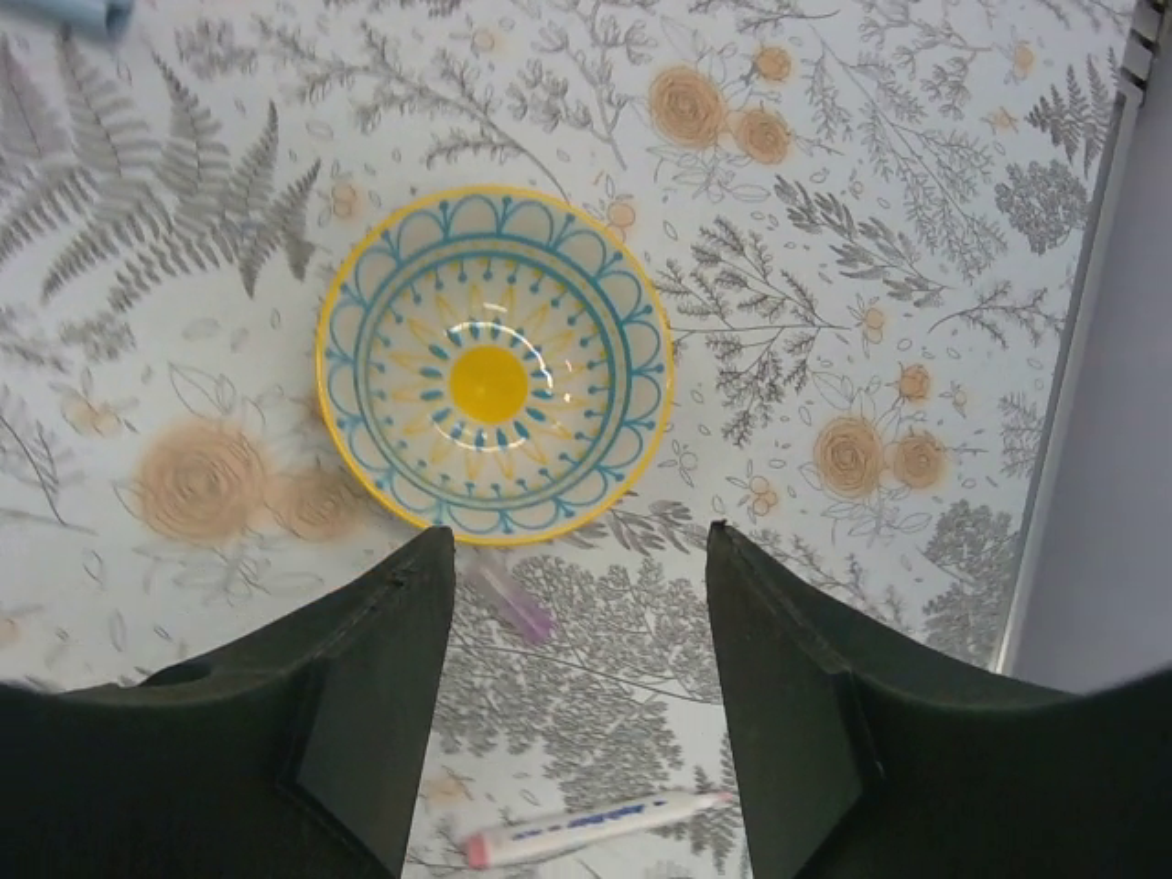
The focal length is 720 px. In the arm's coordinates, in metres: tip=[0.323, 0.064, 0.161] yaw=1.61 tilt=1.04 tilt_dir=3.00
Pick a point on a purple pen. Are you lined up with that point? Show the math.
Purple pen: pixel (486, 575)
Going straight down, the gripper lands at: (503, 542)
Offset right in the image ≈ 0.002 m
Offset up in the image ≈ -0.013 m
Image right, in the arm's axes = (cos(yaw), sin(yaw)) = (cos(1.61), sin(1.61)) = (-0.039, 0.999)
Image up, in the arm's axes = (-sin(yaw), cos(yaw)) = (-0.999, -0.039)
Move = offset right × image right + offset up × image up = 0.002 × (-0.039, 0.999) + (-0.013) × (-0.999, -0.039) = (0.013, 0.003) m
Target = tip + move = (0.323, 0.064) + (0.013, 0.003) = (0.336, 0.067) m
Distance to move = √(0.013² + 0.003²) = 0.013 m
Lined up (within 0.02 m)? 0.013 < 0.02, so yes
